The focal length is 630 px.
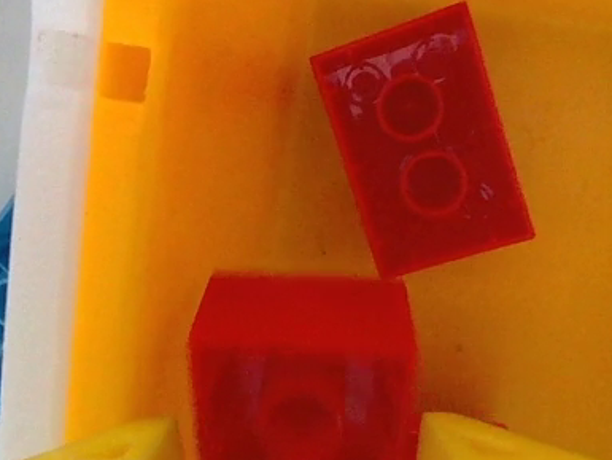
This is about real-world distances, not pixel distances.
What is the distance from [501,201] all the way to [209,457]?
6.6 cm

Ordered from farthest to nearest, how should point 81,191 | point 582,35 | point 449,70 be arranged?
point 582,35 > point 449,70 > point 81,191

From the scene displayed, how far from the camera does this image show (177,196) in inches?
3.68

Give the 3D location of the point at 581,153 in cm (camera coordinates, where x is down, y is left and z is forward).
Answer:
(-1.7, -6.1, 13.9)

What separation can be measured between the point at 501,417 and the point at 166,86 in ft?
0.381

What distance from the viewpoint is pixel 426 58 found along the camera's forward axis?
0.108 m

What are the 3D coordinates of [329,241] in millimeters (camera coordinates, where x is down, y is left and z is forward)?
(3, -6, 151)

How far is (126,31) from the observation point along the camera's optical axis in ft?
0.255

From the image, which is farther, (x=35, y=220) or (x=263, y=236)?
(x=263, y=236)

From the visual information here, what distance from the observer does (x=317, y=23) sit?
13.4 centimetres

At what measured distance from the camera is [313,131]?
145 millimetres

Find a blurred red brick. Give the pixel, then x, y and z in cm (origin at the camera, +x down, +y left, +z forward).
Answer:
(302, 419), at (2.6, 0.0, 8.6)

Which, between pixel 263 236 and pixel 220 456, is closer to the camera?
pixel 220 456

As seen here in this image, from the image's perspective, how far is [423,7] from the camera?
13.1 centimetres

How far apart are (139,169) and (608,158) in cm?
10.6

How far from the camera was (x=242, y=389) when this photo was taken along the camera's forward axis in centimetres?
8.6

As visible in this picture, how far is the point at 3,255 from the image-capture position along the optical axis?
15.0cm
